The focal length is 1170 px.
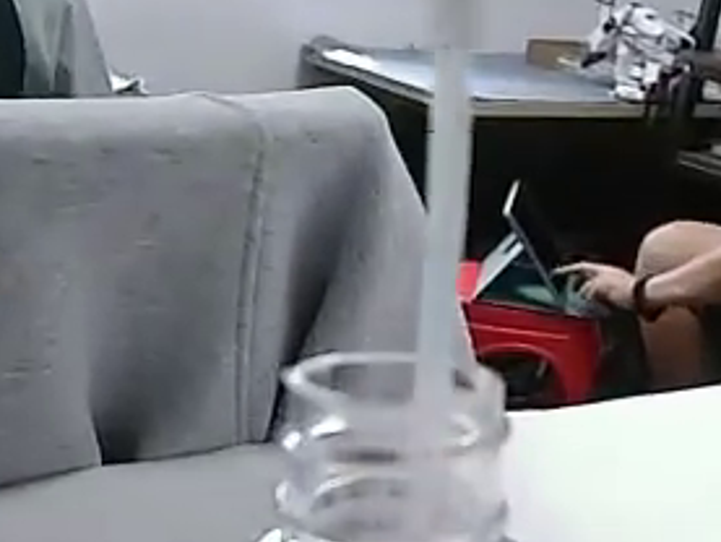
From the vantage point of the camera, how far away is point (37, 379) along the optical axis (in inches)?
19.99

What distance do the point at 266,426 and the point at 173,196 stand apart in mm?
140

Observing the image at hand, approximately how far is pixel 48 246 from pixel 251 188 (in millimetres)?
95

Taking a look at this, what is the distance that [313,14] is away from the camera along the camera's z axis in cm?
262.0

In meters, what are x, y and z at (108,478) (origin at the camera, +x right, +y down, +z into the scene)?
(-0.119, 0.097, 0.545)

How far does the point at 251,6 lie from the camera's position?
2.564m

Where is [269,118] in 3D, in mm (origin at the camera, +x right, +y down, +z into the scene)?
(-40, -67, 528)

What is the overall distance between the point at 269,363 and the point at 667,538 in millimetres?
203

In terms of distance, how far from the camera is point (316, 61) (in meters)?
2.642

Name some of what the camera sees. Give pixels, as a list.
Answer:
- tube [441, 149]

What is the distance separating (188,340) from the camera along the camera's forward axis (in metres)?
0.547

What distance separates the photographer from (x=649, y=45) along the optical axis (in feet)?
7.269

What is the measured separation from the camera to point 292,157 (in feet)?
1.755

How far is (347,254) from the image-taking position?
0.566m
